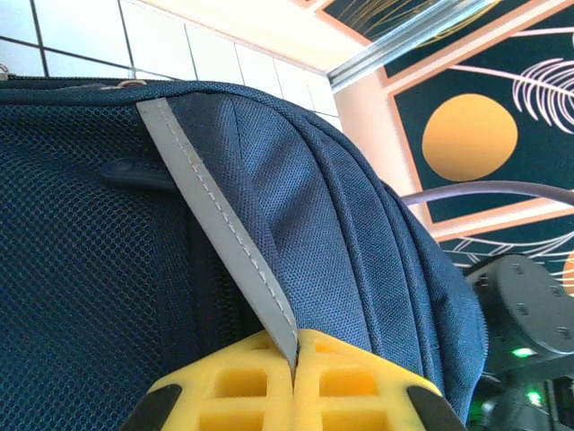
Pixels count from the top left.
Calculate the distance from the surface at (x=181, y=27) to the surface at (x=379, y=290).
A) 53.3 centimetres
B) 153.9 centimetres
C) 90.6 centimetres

A

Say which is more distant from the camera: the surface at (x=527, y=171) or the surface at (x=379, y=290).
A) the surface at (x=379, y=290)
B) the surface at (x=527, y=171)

B

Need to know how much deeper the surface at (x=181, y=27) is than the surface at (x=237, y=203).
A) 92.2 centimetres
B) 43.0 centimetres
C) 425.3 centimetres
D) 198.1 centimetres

B

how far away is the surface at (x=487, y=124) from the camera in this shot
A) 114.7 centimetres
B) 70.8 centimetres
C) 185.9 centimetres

B

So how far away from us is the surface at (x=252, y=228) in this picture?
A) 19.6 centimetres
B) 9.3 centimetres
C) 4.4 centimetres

B

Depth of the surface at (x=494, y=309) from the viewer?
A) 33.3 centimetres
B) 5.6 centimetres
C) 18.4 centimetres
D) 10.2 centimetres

C

